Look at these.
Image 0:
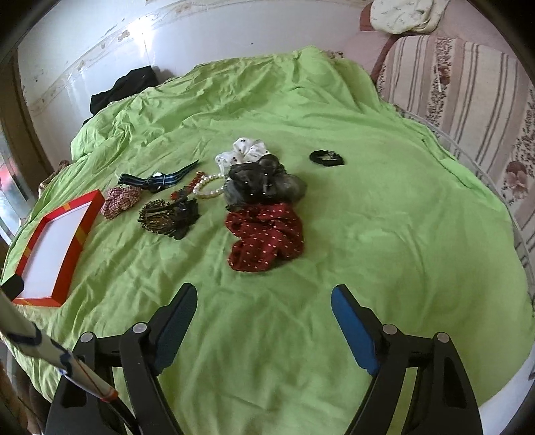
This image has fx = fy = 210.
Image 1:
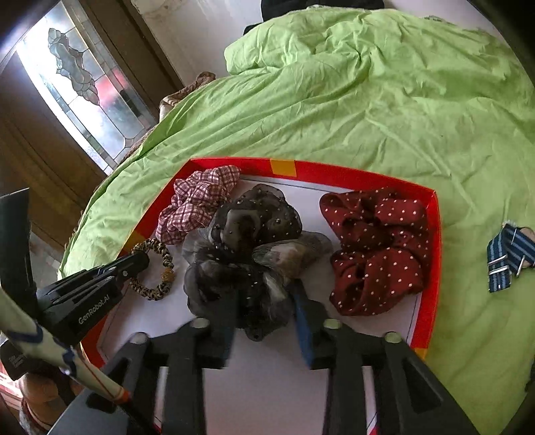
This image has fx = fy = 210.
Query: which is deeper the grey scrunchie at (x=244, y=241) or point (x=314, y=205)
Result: Point (x=314, y=205).
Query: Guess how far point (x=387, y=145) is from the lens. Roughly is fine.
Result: 19 centimeters.
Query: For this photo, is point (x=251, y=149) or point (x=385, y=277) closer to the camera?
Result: Point (x=385, y=277).
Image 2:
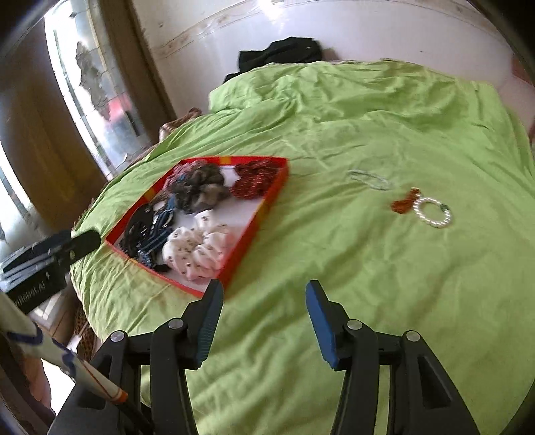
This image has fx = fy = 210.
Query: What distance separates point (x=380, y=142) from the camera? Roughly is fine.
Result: 37 centimeters.
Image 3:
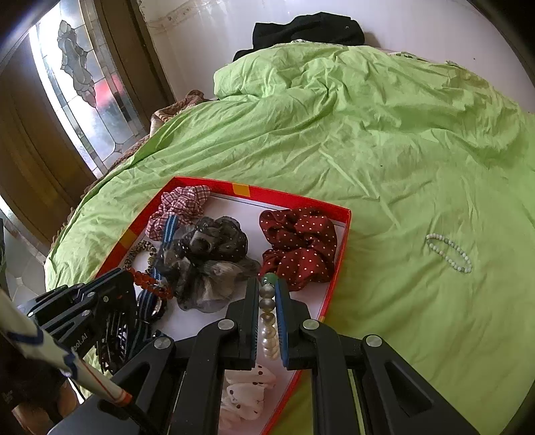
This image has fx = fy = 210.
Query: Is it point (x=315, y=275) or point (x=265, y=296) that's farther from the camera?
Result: Point (x=315, y=275).
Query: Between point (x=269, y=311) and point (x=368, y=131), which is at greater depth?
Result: Point (x=368, y=131).
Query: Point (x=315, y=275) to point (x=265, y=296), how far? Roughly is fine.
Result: 7 centimeters.
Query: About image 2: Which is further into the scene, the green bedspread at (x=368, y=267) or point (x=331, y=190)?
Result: Point (x=331, y=190).
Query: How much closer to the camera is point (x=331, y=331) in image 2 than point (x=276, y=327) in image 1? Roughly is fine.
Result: 4 centimeters.
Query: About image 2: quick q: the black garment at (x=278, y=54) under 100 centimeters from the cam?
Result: Yes.
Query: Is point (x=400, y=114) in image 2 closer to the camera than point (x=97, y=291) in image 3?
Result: No.
